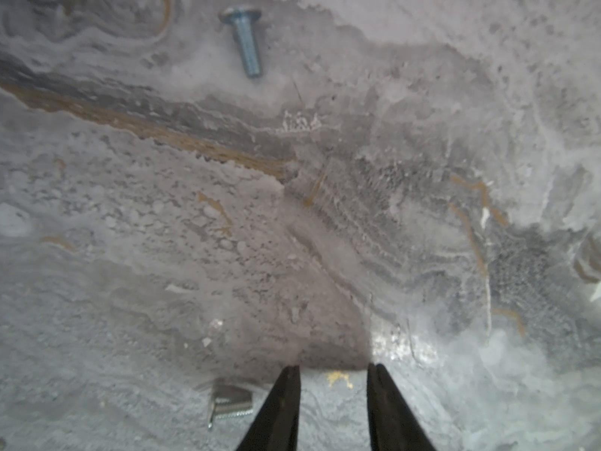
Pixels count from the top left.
> Does the screw located at <240, 16> appear on the left or right relative to the tool tip?
left
> remaining TCP advance to the screw located at <240, 16>?
2.8 centimetres
> How much should the hand move up or down, in its own frame, to line up with the screw located at <240, 16>?
10.6 centimetres up
